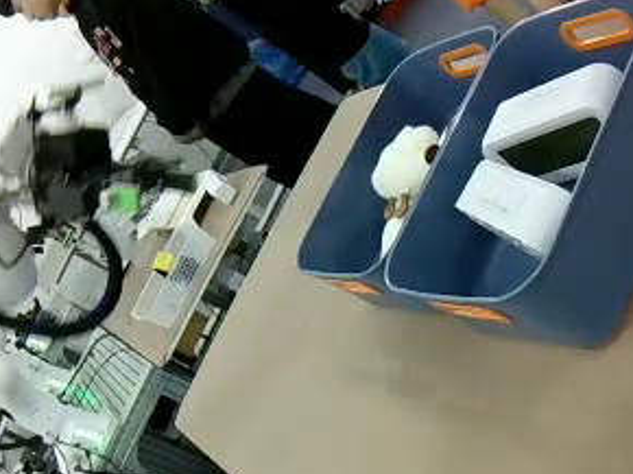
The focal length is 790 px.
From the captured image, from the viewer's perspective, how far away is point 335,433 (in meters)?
0.781

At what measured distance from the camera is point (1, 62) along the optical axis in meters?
3.920

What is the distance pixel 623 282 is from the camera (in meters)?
0.517

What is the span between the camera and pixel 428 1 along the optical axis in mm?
3601

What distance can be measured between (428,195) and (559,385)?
0.205 meters

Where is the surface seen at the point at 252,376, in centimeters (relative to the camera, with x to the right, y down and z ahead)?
(-8.6, 18.2, 103.2)

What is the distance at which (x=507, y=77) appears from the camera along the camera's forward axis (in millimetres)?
703

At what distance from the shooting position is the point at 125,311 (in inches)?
97.81

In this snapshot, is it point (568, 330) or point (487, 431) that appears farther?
point (487, 431)

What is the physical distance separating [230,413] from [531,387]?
1.794 feet

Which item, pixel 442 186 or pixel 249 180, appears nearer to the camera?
pixel 442 186

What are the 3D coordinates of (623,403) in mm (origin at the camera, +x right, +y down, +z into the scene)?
(202, 106, 489)

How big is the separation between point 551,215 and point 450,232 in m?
0.155

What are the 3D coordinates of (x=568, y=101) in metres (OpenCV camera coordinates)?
(0.188, -0.106, 0.575)

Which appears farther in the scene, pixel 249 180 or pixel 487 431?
pixel 249 180

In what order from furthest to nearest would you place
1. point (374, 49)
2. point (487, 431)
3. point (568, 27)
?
point (374, 49) → point (568, 27) → point (487, 431)

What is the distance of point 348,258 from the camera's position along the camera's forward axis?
85.9 centimetres

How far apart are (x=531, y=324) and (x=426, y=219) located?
0.544ft

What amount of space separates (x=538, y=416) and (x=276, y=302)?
0.586 metres

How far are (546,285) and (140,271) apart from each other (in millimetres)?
2226

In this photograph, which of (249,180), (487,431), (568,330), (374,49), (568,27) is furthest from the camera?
(374,49)

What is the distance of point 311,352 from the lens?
92.3 centimetres

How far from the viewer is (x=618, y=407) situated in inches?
19.27
